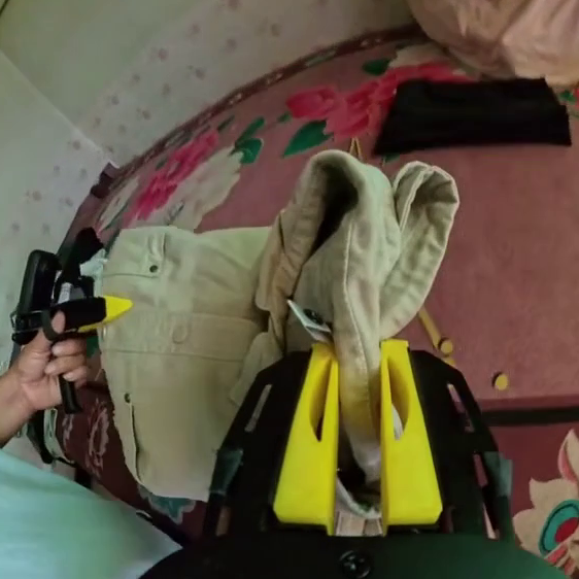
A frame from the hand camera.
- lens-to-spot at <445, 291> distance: 27.0cm
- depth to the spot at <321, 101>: 74.0cm
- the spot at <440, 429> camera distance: 6.5cm
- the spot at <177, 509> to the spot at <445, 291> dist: 44.3cm
